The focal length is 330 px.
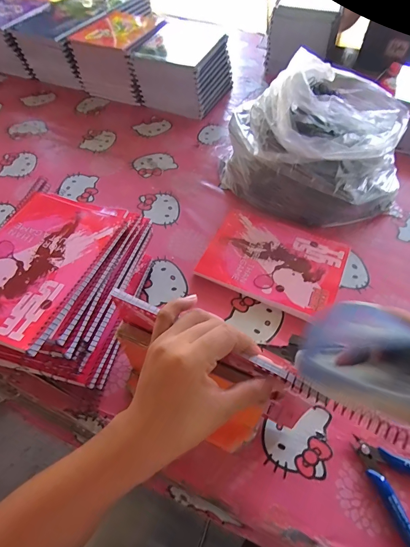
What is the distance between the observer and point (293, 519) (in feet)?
1.06

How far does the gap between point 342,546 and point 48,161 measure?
0.75 m

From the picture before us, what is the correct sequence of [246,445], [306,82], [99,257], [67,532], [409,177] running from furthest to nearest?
1. [409,177]
2. [306,82]
3. [99,257]
4. [246,445]
5. [67,532]

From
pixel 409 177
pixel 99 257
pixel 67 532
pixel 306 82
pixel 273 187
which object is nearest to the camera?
pixel 67 532

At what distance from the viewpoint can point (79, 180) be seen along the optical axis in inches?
25.41

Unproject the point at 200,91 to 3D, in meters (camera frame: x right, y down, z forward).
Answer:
(-0.010, -0.398, 0.730)

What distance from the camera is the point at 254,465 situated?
350 millimetres

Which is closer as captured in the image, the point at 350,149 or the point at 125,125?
the point at 350,149

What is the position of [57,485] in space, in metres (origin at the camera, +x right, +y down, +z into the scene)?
(-0.114, 0.163, 0.258)

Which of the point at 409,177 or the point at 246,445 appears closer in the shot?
the point at 246,445

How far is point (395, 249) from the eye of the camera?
21.17 inches

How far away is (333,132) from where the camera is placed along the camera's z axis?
503 mm

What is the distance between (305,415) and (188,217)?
1.175 feet

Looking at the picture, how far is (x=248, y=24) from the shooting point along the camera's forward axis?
1557mm

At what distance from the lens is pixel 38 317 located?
352 mm

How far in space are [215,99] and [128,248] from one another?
0.55 meters

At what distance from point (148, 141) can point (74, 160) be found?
0.534ft

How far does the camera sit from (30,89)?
0.84 m

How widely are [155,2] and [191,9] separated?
0.20 meters

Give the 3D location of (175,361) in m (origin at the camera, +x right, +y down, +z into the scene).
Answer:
(-0.020, 0.059, 0.224)

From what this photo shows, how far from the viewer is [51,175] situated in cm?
64.1

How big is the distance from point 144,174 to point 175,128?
16.9 centimetres

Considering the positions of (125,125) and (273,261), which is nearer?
(273,261)
